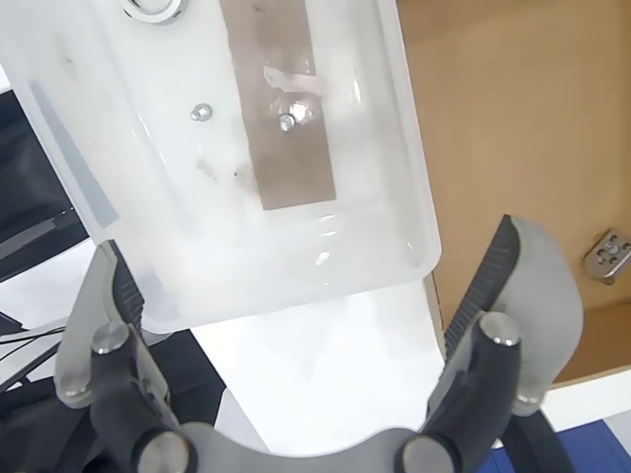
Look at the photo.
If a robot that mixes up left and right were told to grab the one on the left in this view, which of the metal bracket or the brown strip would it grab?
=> The metal bracket.
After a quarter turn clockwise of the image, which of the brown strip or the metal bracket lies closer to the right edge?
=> The brown strip.
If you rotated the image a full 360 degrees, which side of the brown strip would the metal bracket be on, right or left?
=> Right.
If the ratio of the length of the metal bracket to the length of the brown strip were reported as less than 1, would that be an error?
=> No.
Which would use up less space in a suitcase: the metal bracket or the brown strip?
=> The metal bracket.
